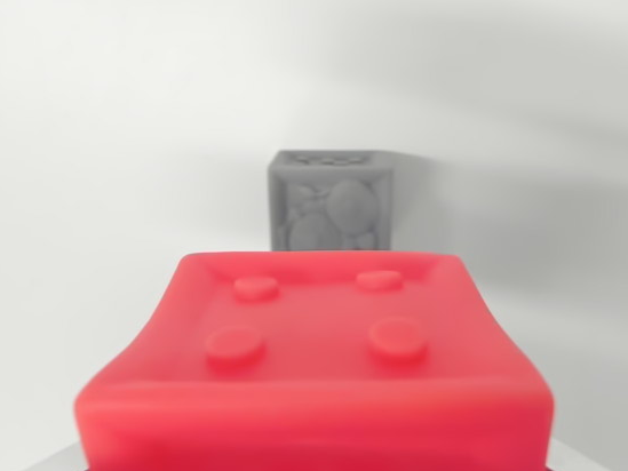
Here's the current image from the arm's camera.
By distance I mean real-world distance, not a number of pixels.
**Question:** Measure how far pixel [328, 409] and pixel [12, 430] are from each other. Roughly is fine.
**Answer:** The distance is about 34 cm.

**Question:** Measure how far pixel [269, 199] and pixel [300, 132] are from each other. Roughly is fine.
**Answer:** The distance is about 6 cm.

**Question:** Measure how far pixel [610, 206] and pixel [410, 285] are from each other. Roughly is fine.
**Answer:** The distance is about 24 cm.

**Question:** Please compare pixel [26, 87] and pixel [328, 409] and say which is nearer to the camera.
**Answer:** That would be pixel [328, 409].

